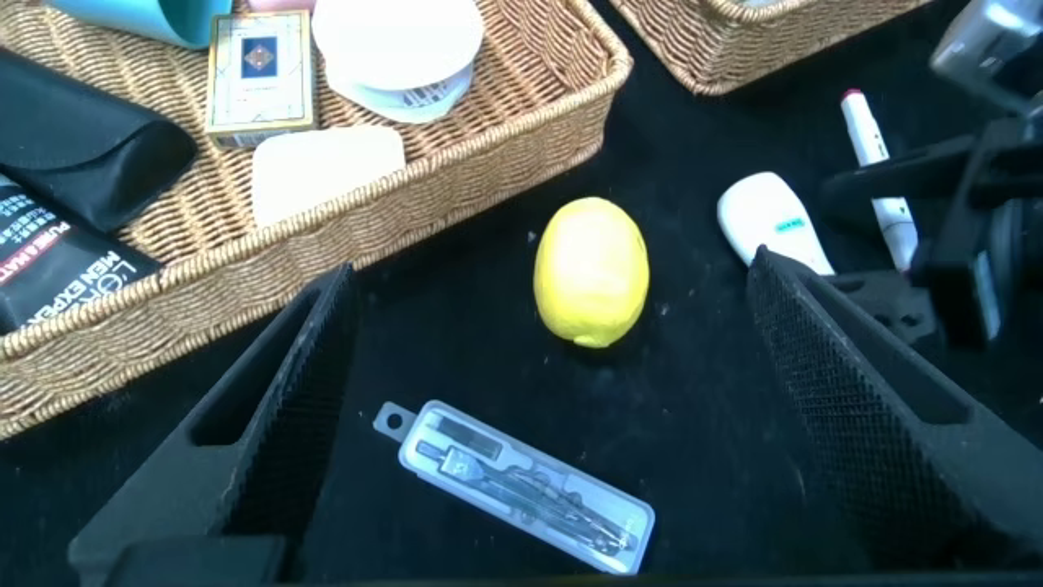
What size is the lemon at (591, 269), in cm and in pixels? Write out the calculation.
Real size ≈ 7.8 cm
Endpoints: (591, 198), (591, 346)
Apparent size = 346 − 198 = 148 px
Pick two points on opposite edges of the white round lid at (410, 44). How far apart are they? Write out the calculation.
Real size ≈ 9.8 cm
Endpoints: (316, 44), (479, 44)
Apparent size = 479 − 316 = 163 px
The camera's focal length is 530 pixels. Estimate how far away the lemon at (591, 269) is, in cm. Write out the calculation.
Depth = focal length × real size / apparent size = 530 × 7.8 / 148 = 27.9 cm
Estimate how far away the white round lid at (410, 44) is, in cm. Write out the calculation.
Depth = focal length × real size / apparent size = 530 × 9.8 / 163 = 31.9 cm
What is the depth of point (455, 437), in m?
0.261
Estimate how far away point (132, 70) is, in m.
0.345
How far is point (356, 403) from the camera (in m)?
0.276
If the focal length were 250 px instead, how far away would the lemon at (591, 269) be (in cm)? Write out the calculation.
Depth = focal length × real size / apparent size = 250 × 7.8 / 148 = 13.2 cm
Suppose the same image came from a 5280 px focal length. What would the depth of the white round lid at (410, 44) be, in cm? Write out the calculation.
Depth = focal length × real size / apparent size = 5280 × 9.8 / 163 = 317.4 cm
